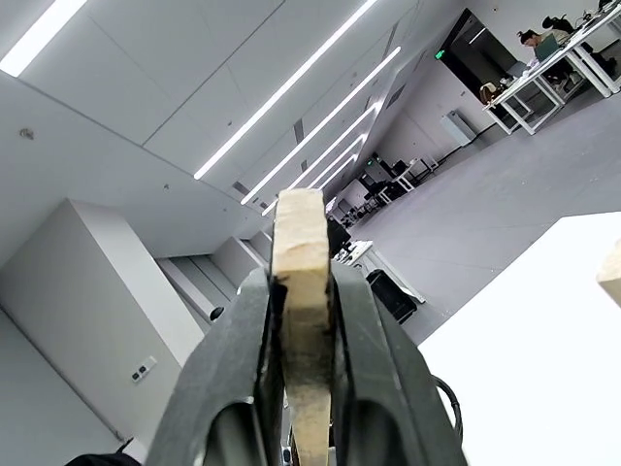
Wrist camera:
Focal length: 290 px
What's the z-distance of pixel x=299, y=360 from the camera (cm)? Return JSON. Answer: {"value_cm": 8.0}
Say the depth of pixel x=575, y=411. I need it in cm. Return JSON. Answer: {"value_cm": 33.4}
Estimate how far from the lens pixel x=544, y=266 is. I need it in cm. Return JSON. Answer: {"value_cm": 57.6}
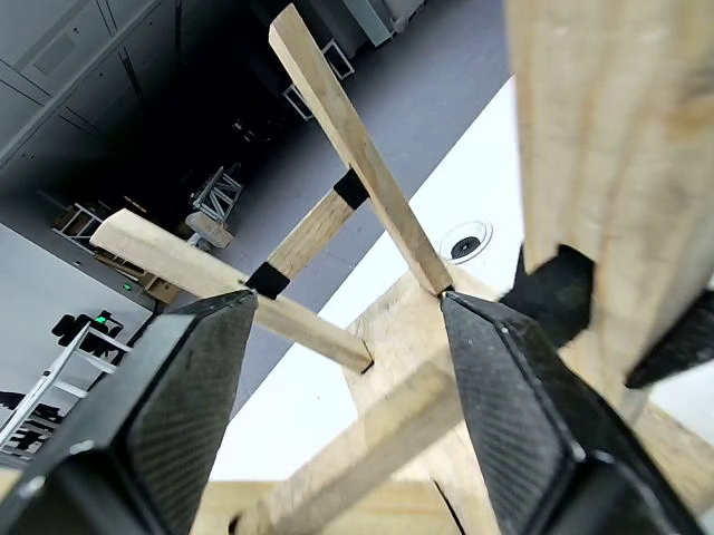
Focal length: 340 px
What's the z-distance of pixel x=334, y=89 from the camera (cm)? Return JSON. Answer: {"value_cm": 17.9}
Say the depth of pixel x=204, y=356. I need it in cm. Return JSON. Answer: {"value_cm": 7.1}
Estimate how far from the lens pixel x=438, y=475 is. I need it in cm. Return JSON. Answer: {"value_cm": 21.0}
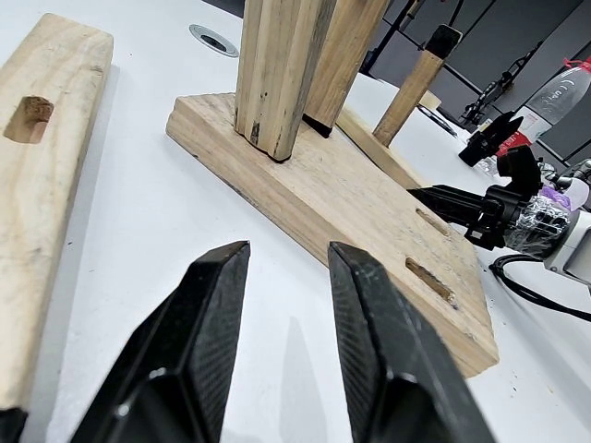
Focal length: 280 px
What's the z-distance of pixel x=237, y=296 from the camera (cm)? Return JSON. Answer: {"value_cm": 8.7}
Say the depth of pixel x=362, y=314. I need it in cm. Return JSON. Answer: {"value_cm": 6.1}
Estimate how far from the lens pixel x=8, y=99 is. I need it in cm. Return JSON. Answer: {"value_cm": 10.9}
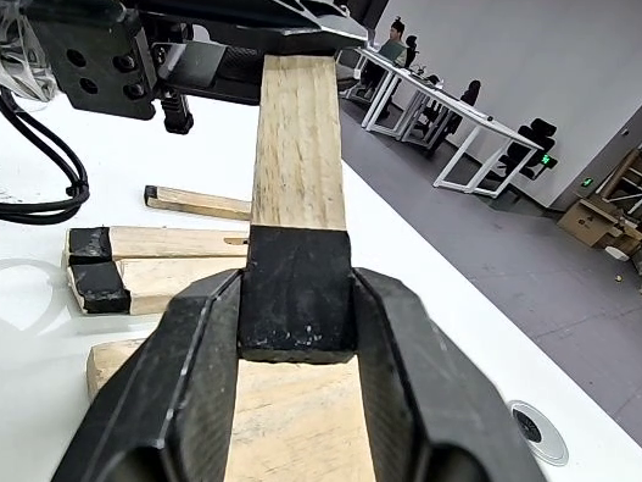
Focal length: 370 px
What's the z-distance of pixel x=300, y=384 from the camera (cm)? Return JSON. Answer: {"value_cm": 22.7}
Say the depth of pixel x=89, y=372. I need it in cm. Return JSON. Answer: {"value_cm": 19.4}
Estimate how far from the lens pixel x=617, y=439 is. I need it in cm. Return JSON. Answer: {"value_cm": 37.2}
